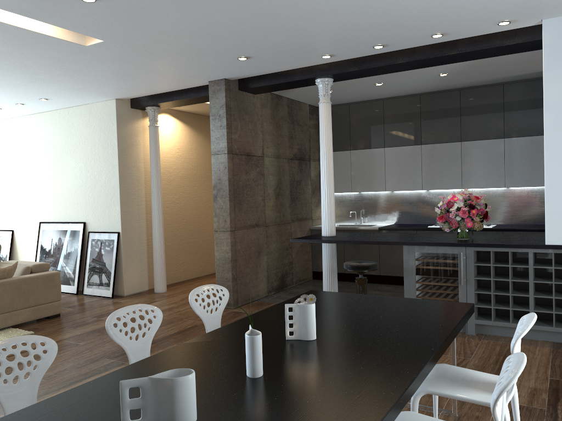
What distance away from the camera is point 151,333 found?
3004 millimetres

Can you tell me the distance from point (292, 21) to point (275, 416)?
11.6 ft

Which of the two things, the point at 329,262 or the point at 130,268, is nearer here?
the point at 329,262

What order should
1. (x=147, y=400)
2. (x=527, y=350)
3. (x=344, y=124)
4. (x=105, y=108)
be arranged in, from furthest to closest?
1. (x=344, y=124)
2. (x=105, y=108)
3. (x=527, y=350)
4. (x=147, y=400)

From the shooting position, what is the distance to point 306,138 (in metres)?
8.19

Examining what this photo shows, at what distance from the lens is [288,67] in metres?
5.83

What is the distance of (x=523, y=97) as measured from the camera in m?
6.92

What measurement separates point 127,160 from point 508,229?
565cm

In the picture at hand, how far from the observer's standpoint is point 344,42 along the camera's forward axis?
4917 millimetres

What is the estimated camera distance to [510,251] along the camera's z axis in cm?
470

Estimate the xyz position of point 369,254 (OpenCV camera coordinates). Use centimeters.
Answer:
(141, 70, 777)

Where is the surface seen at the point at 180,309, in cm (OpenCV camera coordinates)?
(-133, 131, 644)

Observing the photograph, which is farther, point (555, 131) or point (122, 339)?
point (555, 131)

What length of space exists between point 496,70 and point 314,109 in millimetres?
3080

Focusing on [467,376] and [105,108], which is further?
[105,108]

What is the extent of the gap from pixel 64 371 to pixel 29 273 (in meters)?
2.30

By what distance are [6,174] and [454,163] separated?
7.76 m

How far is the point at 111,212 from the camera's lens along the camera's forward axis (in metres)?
7.47

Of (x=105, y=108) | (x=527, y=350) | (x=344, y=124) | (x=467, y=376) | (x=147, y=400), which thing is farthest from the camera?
(x=344, y=124)

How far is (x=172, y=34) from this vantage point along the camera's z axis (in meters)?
4.52

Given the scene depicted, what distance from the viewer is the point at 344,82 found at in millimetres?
6727

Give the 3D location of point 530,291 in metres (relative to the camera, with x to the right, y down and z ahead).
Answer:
(2.38, 0.77, 4.63)

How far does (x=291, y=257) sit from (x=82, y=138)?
151 inches
